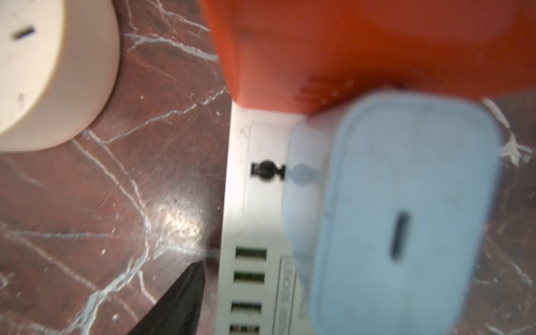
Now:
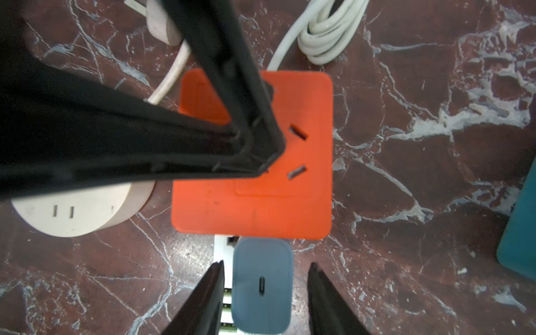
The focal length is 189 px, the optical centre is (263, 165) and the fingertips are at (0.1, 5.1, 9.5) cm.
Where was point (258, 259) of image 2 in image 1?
[403, 164]
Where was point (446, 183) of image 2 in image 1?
out of view
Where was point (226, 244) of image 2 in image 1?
[249, 175]
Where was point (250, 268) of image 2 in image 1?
[373, 191]
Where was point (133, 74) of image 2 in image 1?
out of view
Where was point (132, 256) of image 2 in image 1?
[82, 201]
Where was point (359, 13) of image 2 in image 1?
out of view
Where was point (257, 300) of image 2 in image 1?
[381, 271]
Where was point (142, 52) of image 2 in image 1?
out of view
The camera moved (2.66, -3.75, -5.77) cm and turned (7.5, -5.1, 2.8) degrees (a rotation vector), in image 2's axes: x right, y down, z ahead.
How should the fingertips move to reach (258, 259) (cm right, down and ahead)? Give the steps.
In image 1: (403, 164)
Lens distortion: small
Without the rotation = (403, 164) rotated by (-7.5, 5.1, -2.8) degrees = (432, 182)
Disparity in x = 432 - 258 = 174 px
Pixels from centre = 432 - 263 = 169 px
Depth = (focal length · move right - pixels from centre · move ahead) / disparity = (189 · 2.66 - 169 · (-5.77)) / 174 = (502.74 - (-975.13)) / 174 = 1477.87 / 174 = 8.5 cm
Right of the camera ≈ -0.2 cm
Down from the camera ≈ 4.0 cm
Offset = (right, down, depth) - fingertips = (-0.2, 4.0, 8.5) - (0.1, 5.1, 9.5) = (-0.3, -1.1, -1.0) cm
Is that point where the fingertips would close? maybe
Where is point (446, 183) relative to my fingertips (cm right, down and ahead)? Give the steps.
In image 1: out of view, so can't triangulate
Estimated depth ≈ 15.4 cm
Right of the camera = (x - centre x) · depth / focal length = (446 - 263) · 15.4 / 189 = 14.9 cm
Down from the camera = (y - centre y) · depth / focal length = (183 - 165) · 15.4 / 189 = 1.5 cm
Offset = (right, down, depth) - fingertips = (14.9, 1.5, 15.4) - (0.1, 5.1, 9.5) = (14.8, -3.6, 5.9) cm
Is that point where the fingertips would close? no
